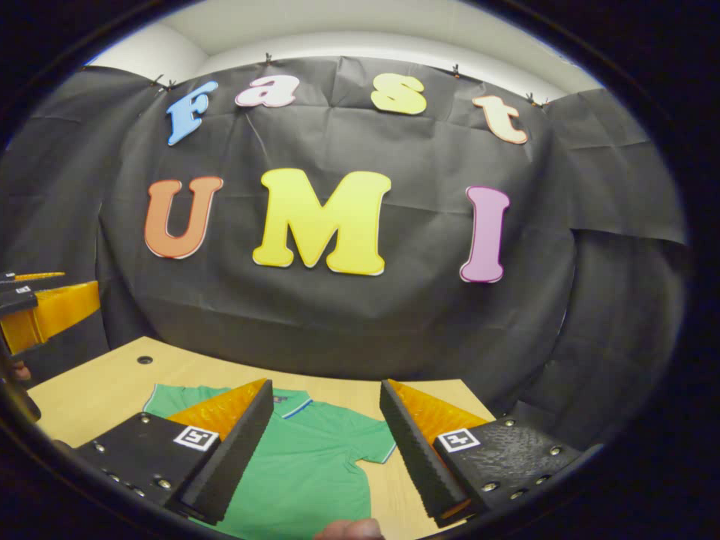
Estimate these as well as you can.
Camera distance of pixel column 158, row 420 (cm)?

4.9 cm

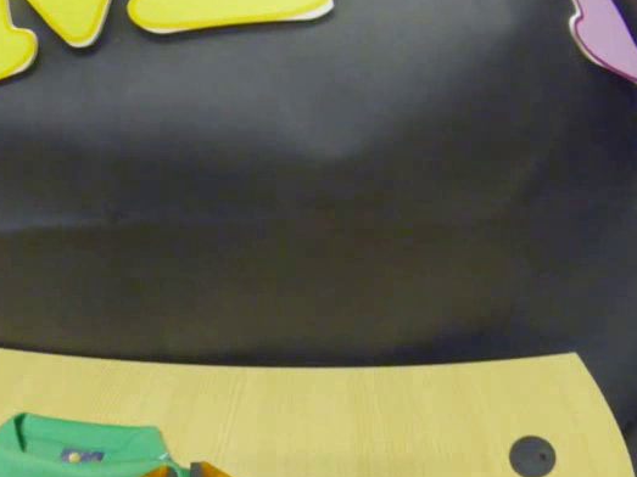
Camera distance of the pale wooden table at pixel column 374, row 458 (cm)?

28.1 cm

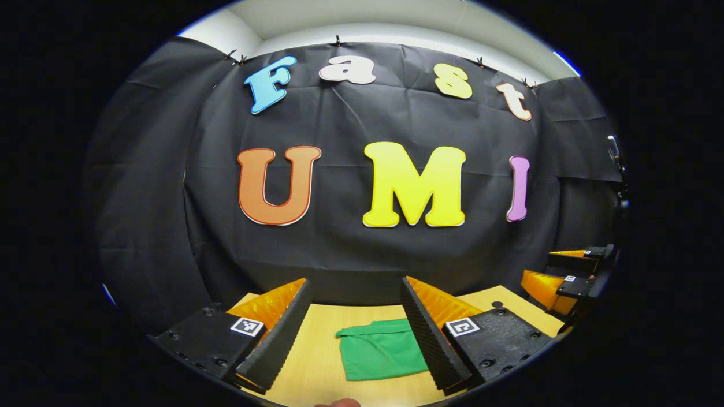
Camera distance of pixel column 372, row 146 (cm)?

52.5 cm

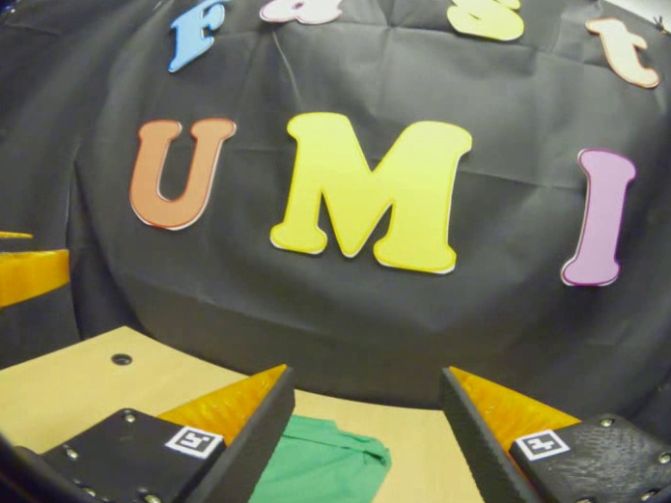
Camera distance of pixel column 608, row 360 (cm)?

44.4 cm

